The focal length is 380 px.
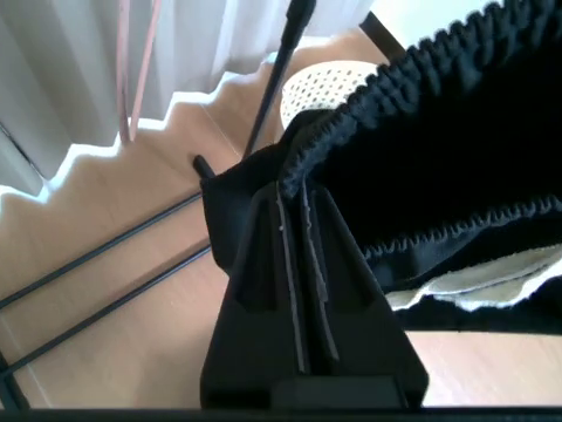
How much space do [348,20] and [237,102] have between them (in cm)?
62.8

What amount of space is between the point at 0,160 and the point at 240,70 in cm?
85.3

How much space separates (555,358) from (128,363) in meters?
1.413

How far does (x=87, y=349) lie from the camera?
1033 millimetres

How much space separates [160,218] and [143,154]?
9.71 inches

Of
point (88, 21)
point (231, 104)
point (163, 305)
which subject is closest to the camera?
point (88, 21)

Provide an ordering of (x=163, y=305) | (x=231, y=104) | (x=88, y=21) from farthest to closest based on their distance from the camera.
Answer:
(x=231, y=104) > (x=163, y=305) > (x=88, y=21)

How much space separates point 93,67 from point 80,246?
0.522 metres

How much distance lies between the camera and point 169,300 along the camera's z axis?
44.47 inches

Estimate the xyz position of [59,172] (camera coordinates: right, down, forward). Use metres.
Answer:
(-0.716, -0.122, 1.188)

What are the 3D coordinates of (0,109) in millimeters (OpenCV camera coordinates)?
(-651, -235, 846)

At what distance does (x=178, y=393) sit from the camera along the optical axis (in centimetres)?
105.1

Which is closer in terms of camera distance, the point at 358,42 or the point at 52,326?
the point at 52,326

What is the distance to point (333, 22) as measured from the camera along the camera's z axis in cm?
156.1

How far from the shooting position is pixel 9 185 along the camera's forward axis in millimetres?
1100

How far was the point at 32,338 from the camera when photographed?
101.2 centimetres

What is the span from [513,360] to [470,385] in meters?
0.197

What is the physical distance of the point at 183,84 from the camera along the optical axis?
4.333 ft

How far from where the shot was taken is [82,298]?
1076 millimetres

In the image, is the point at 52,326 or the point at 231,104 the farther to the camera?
the point at 231,104

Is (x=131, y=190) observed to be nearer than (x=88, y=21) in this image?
No

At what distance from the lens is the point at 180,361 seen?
1.079 m

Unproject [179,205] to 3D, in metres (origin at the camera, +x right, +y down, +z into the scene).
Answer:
(-0.335, -0.017, 1.233)
